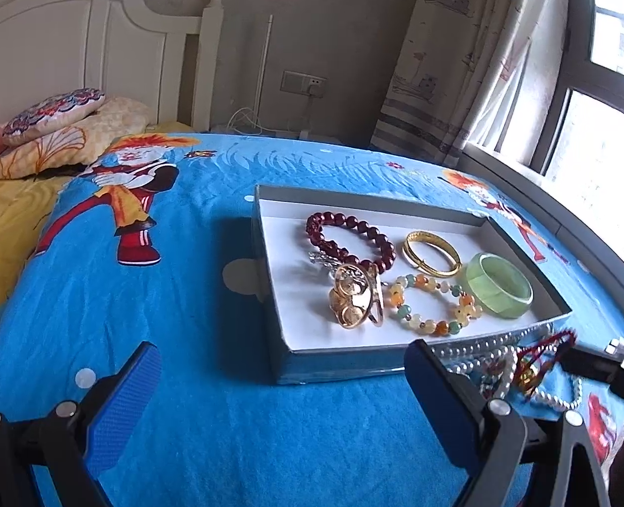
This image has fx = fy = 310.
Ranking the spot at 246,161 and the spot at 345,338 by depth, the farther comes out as the spot at 246,161.
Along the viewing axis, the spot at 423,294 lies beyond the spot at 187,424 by 11.7 centimetres.
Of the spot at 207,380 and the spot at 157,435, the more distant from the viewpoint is the spot at 207,380.
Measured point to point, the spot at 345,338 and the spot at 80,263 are 19.5 centimetres apart.
